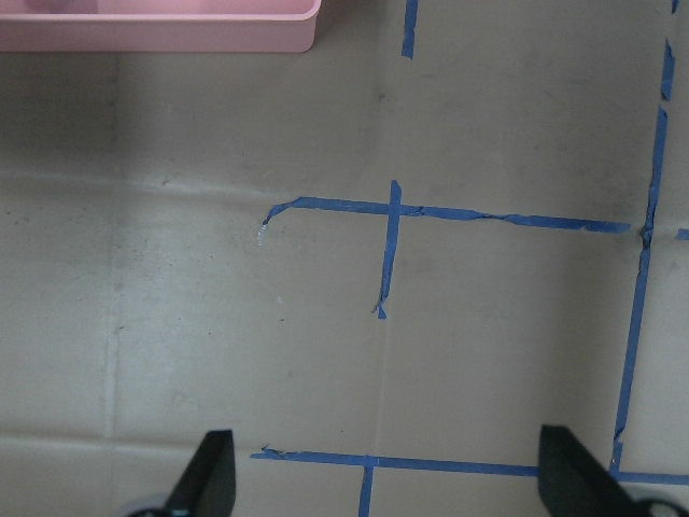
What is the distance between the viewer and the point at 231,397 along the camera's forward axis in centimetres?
47.2

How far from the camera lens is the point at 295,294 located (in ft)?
1.522

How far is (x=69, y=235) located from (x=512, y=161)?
40.9cm

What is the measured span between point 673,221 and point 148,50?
19.62 inches

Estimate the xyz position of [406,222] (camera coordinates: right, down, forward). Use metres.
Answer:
(0.055, -0.033, 0.460)

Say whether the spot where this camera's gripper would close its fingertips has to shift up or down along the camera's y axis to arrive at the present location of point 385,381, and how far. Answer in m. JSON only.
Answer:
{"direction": "down", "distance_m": 0.059}

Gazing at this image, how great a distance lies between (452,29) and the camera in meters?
0.444

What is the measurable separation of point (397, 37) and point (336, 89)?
71mm

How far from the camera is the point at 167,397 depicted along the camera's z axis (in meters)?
0.470

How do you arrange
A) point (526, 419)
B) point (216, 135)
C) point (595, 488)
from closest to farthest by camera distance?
point (595, 488)
point (216, 135)
point (526, 419)

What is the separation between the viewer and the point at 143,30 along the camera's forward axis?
0.371 m

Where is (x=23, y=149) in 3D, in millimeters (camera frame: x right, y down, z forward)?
(-289, -98, 445)

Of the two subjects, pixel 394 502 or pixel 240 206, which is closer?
pixel 240 206

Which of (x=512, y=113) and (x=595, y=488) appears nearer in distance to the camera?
(x=595, y=488)

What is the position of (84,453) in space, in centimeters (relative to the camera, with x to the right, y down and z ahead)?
(-24.9, 18.5, 47.3)

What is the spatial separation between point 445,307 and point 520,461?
170 millimetres

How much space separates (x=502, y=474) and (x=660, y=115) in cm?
36.8

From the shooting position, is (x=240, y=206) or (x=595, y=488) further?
(x=240, y=206)

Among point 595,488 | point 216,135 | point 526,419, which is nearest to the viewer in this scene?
point 595,488

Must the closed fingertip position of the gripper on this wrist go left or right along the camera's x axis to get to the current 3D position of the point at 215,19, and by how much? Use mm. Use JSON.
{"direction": "left", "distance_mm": 102}

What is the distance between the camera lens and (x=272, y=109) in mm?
447

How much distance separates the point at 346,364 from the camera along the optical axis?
0.472 meters

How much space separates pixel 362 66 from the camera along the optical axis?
0.445 metres

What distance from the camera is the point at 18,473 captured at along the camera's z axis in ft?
1.554

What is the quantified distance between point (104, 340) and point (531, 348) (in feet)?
1.309

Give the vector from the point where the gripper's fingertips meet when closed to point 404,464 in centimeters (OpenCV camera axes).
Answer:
(4.4, 14.1, 32.3)

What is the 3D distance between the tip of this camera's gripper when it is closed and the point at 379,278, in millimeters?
307
